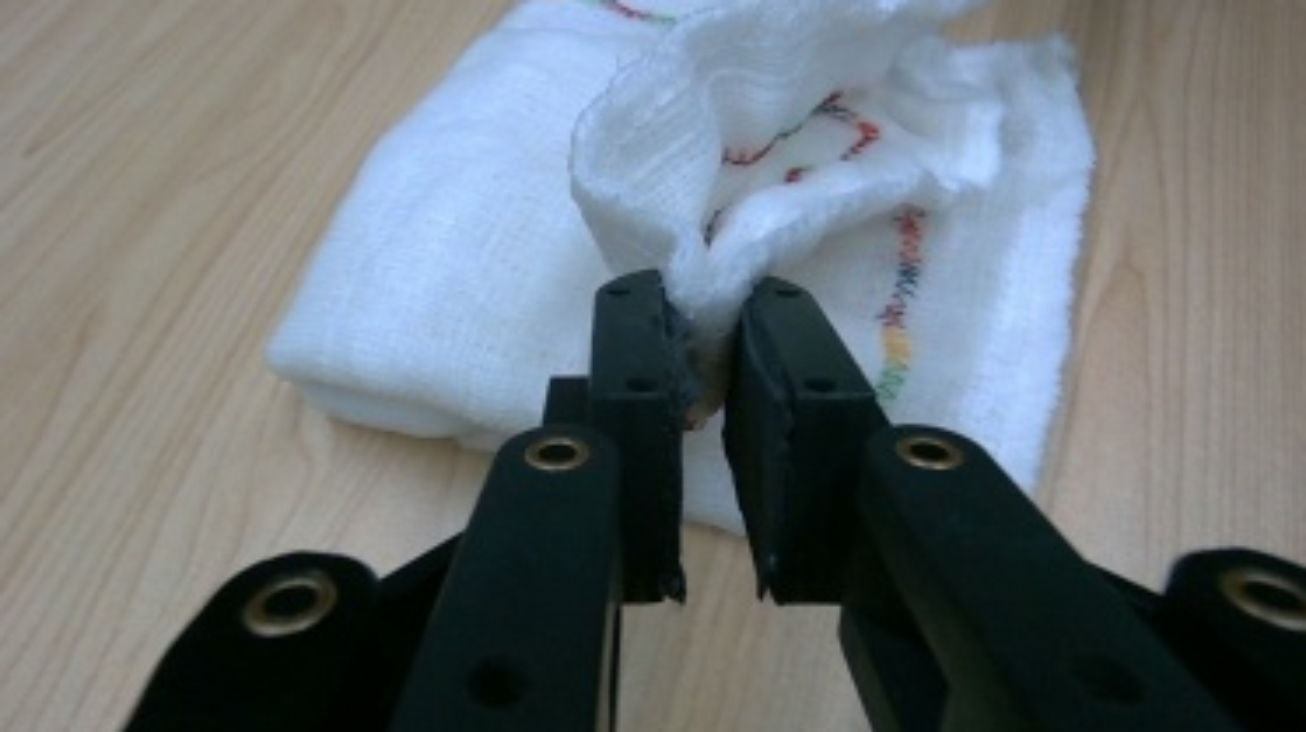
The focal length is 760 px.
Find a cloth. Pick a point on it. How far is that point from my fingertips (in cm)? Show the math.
Where the fingertips would meet: at (712, 371), depth ≈ 11.2 cm
Cloth: at (712, 131), depth ≈ 10.5 cm
Ahead = object depth − fingertip depth = 10.5 − 11.2 = -0.7 cm
Right of the fingertips ≈ 0.0 cm
Down from the fingertips ≈ -3.3 cm
Distance = √(ahead² + right² + down²) = √((-0.7)² + 0.0² + (-3.3)²) = 3.4 cm
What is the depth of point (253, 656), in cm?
5.5
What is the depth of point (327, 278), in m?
0.147
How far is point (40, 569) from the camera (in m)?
0.157
